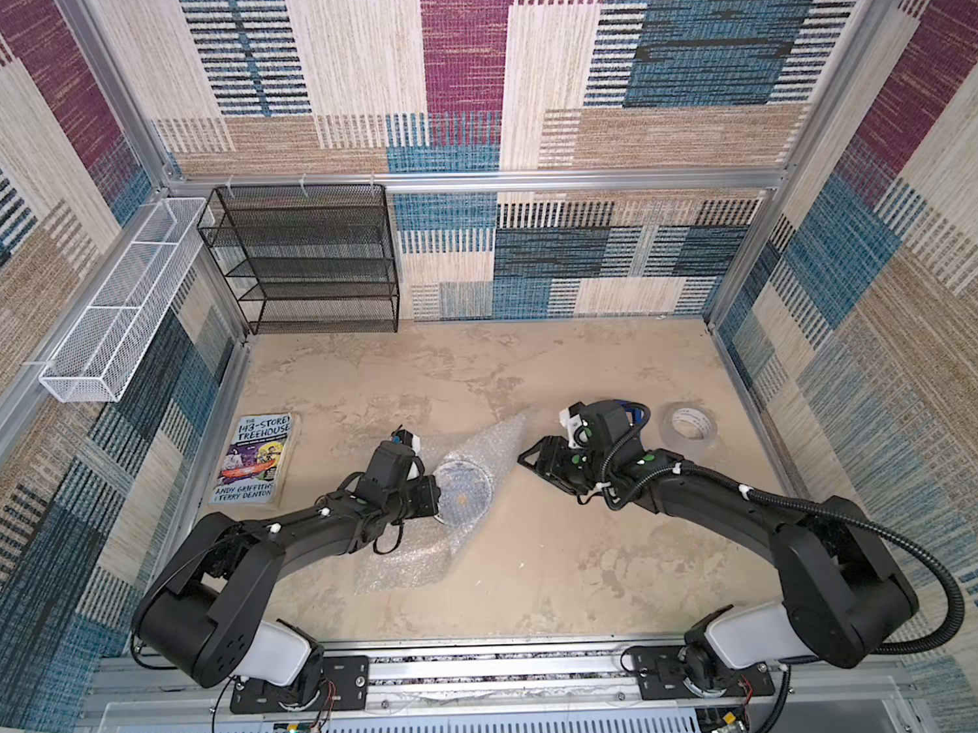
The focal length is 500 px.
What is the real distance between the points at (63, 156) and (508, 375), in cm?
86.5
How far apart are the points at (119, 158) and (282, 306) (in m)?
0.443
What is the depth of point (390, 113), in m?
0.871
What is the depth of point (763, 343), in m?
1.087
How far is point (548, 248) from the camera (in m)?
1.116
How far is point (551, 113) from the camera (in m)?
0.875
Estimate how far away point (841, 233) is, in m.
0.850
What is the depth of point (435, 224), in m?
1.063
